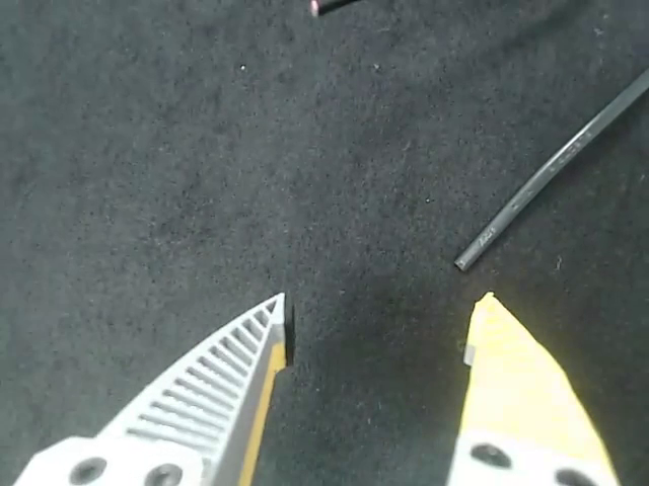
<question>Is pixel column 441, row 184 farther from the camera than pixel column 152, row 468, or is it the other way around?</question>
<answer>pixel column 441, row 184</answer>
<question>distance from pixel column 573, row 102 to pixel column 415, row 15?</question>
<answer>~0.058 meters</answer>
<question>Camera distance of pixel column 155, row 321?</question>
<answer>~0.158 meters</answer>
<question>How much distance separates the camera from pixel column 415, row 15?</question>
<answer>~0.153 meters</answer>
